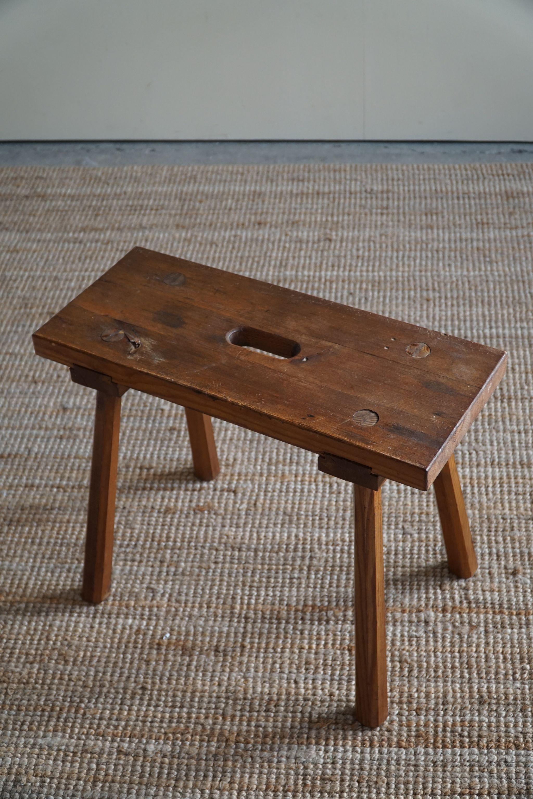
Operator: Confirm or deny: the wooden leg @ (370,609) is wider than 0.06 m.
Robot: No.
Operator: Length of the straight line joining the oval handle cutout @ (264,342) and the wooden leg @ (370,609) (m)? No need to be exact. Number only.
Robot: 0.3
Operator: How far away from the viewer does the oval handle cutout @ (264,342) sit (m)? No need to be exact. Number only.
Robot: 1.4
